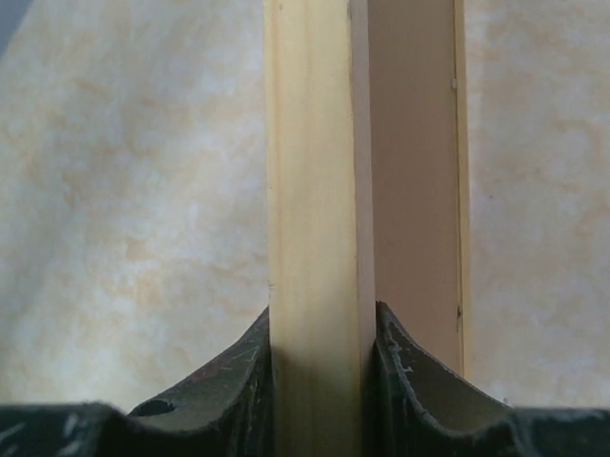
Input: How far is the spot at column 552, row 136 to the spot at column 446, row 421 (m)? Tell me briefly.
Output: Roughly 0.433 meters in a straight line.
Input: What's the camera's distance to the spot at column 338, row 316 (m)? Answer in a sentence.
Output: That's 0.109 meters.
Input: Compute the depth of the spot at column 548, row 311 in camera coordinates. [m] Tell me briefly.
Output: About 0.403 meters.
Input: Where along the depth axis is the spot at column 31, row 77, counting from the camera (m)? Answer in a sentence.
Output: Its depth is about 0.648 meters.
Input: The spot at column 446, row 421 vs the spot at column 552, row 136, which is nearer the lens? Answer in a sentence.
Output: The spot at column 446, row 421 is nearer the lens.
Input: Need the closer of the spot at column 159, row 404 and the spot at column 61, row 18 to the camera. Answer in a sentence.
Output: The spot at column 159, row 404 is nearer the lens.
